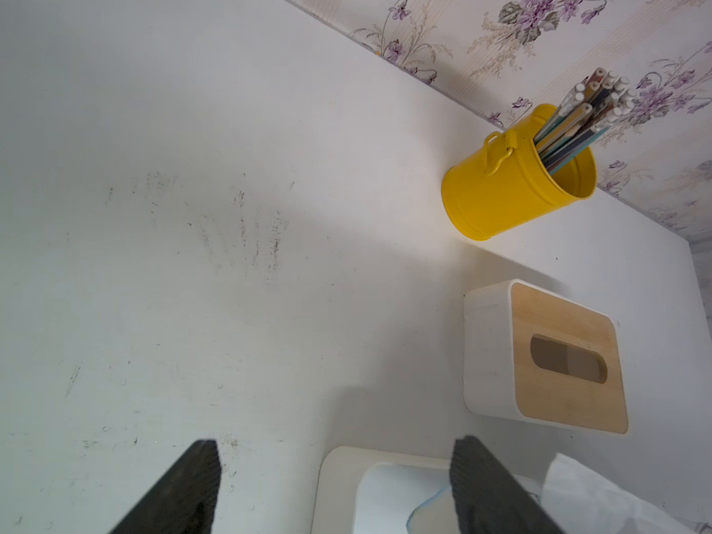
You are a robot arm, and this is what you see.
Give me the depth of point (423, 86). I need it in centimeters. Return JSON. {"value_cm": 44.0}
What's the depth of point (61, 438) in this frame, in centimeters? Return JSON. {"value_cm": 19.9}
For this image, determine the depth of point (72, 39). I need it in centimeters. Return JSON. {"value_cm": 25.0}
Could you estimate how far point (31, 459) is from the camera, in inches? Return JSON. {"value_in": 7.5}
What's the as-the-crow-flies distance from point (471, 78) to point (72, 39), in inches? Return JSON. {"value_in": 17.2}
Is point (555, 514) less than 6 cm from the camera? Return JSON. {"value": false}
